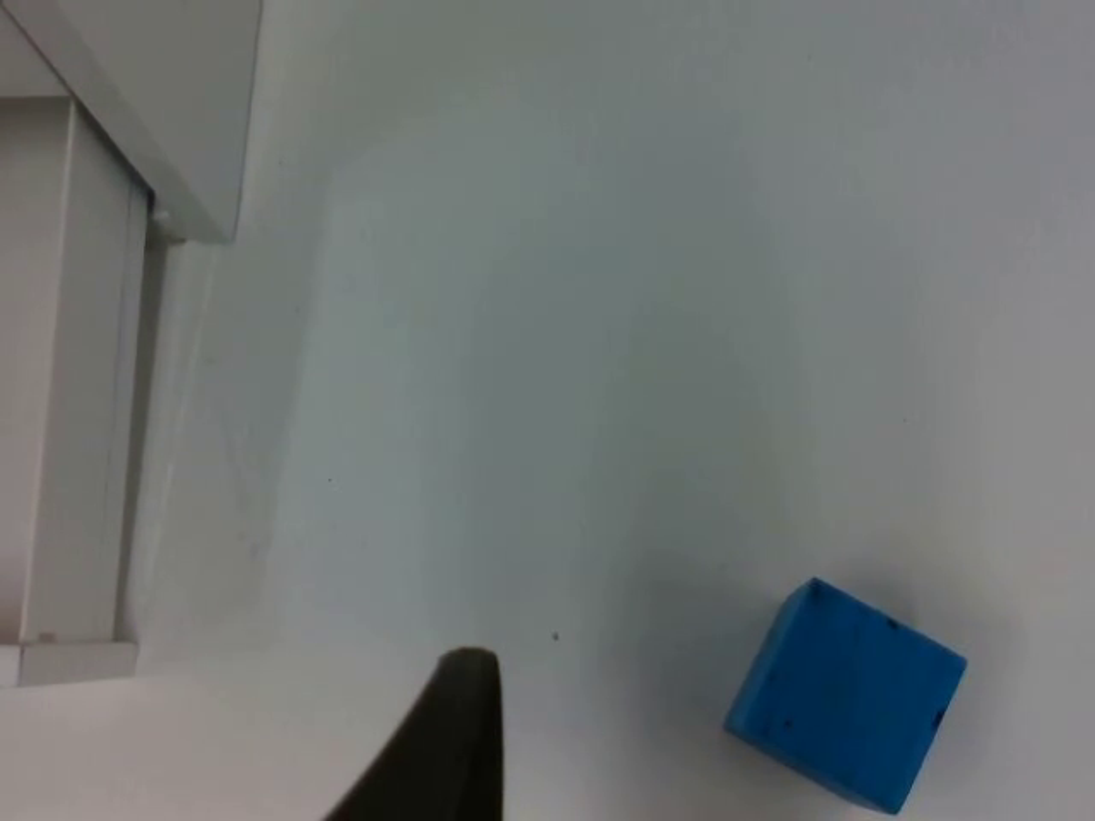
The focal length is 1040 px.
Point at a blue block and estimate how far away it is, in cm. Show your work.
Location: (846, 715)
Edges: (806, 777), (887, 616)
Apparent size = √((887 - 806)² + (777 - 616)²) = 180 px
Actual size ≈ 5.2 cm
Depth = focal length · actual size / apparent size = 1040 · 5.2 / 180 = 30.0 cm
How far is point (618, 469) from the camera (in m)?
0.379
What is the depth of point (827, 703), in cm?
30.0
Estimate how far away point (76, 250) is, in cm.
34.4
